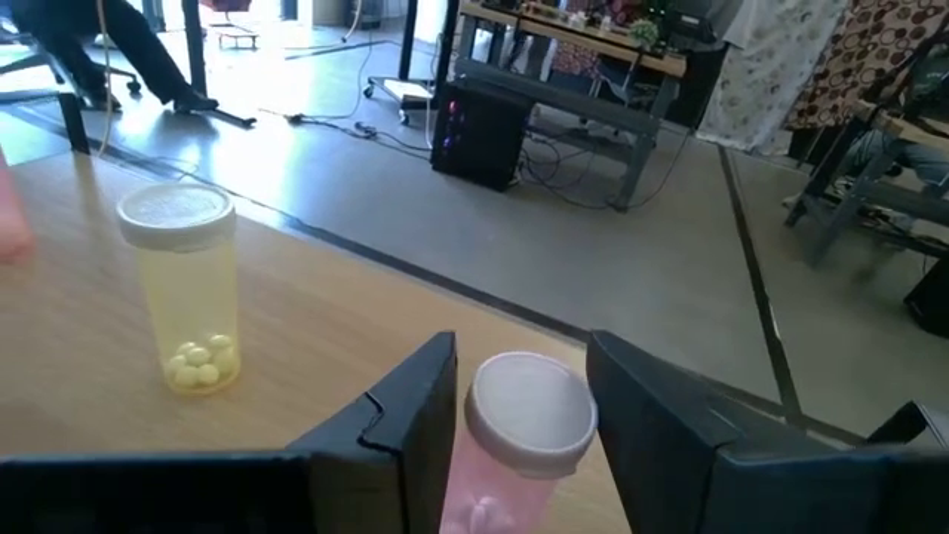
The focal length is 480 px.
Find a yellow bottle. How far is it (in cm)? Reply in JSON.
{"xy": [181, 287], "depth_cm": 12.9}
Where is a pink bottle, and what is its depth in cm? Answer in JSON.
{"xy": [510, 436], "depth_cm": 8.9}
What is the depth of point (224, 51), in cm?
348.4
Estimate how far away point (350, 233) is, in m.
2.04
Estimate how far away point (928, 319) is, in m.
2.59
